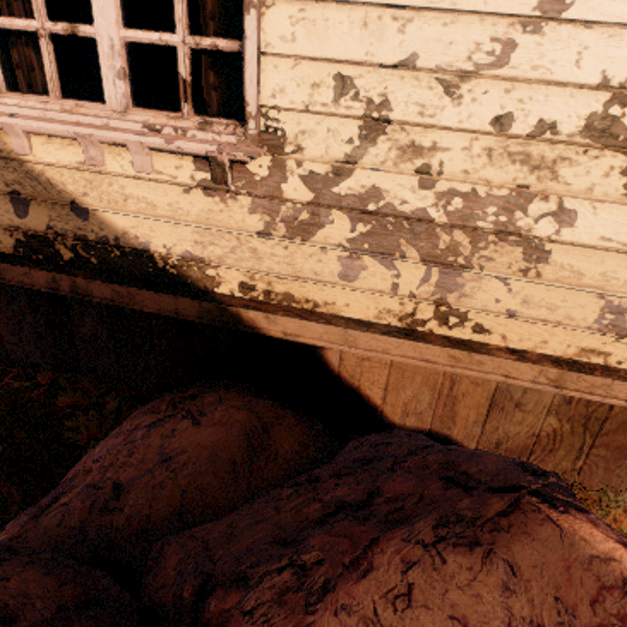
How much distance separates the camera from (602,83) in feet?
6.31

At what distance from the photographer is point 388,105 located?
2.13 m

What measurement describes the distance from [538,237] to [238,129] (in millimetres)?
1373

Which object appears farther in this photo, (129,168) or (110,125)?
(129,168)

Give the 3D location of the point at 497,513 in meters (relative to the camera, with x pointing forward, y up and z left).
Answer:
(1.18, -0.40, -0.37)

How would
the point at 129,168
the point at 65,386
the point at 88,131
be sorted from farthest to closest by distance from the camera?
1. the point at 65,386
2. the point at 129,168
3. the point at 88,131

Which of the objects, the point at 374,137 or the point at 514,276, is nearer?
the point at 374,137

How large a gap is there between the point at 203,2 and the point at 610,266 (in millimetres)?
2060

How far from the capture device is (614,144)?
2040mm

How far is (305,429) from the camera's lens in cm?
244

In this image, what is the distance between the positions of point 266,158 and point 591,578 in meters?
1.91

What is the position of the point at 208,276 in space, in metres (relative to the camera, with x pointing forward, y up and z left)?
(2.87, 0.20, 0.56)

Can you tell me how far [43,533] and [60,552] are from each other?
28 centimetres

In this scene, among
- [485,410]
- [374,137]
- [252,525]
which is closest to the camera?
[252,525]

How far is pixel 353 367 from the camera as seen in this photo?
316cm

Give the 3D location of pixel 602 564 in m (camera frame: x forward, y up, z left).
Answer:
(1.14, -0.48, -0.56)

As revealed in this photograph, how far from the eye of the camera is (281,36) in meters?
2.06

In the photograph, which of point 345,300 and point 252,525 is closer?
point 252,525

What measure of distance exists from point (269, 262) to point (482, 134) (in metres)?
1.16

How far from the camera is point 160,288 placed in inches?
114

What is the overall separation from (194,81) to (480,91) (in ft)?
17.0

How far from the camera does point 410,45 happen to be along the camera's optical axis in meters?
1.98

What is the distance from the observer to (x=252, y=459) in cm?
232
